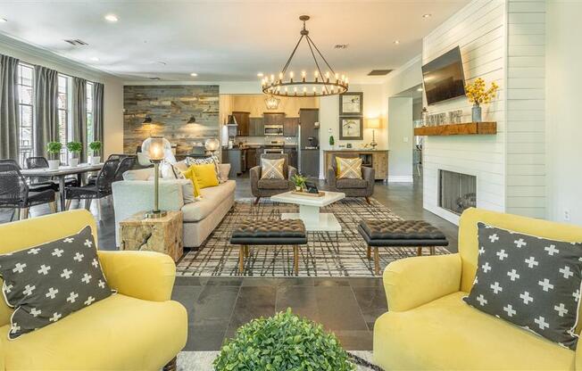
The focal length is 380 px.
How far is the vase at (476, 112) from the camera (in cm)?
476.2
